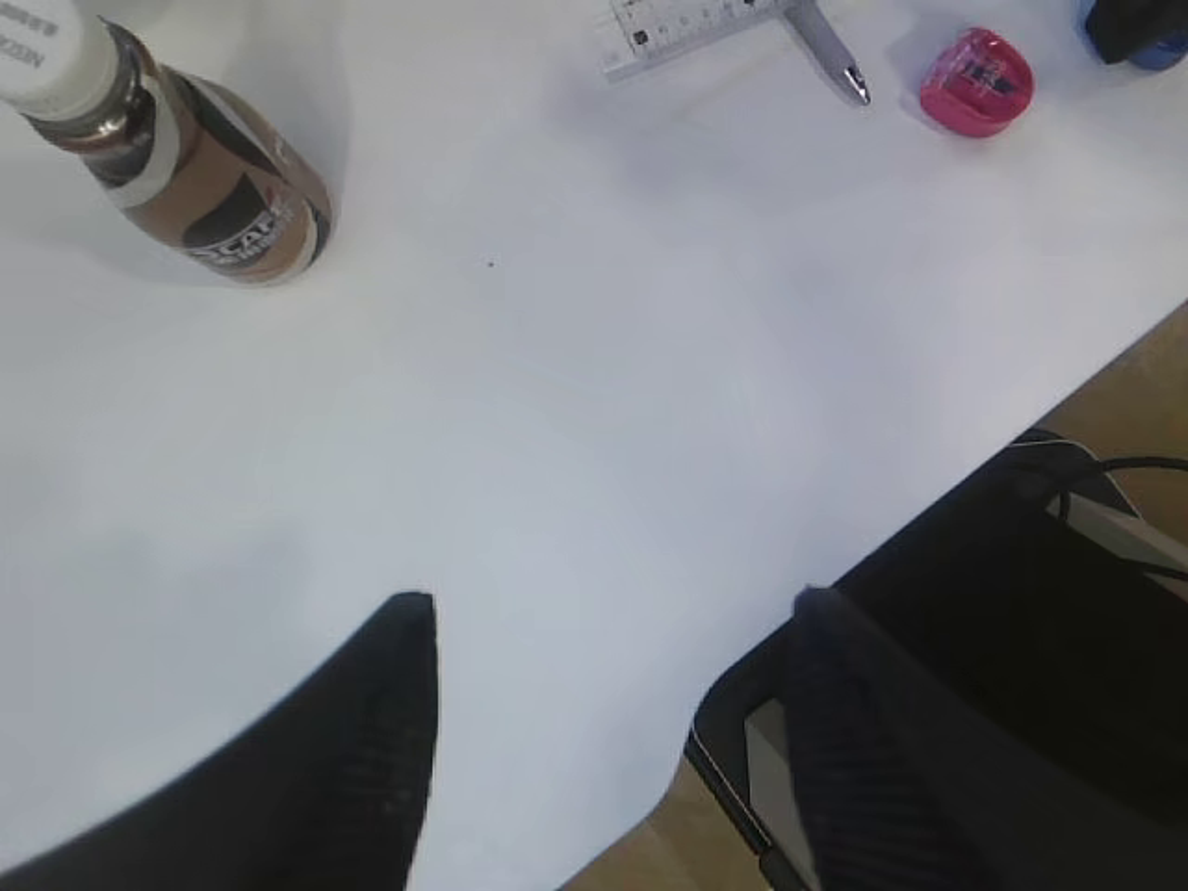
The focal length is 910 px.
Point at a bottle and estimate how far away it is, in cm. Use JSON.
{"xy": [195, 167], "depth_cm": 28.7}
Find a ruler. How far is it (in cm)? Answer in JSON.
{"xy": [641, 36], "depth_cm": 39.7}
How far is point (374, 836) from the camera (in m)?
0.091
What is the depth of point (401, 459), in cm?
38.4
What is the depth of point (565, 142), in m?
0.394
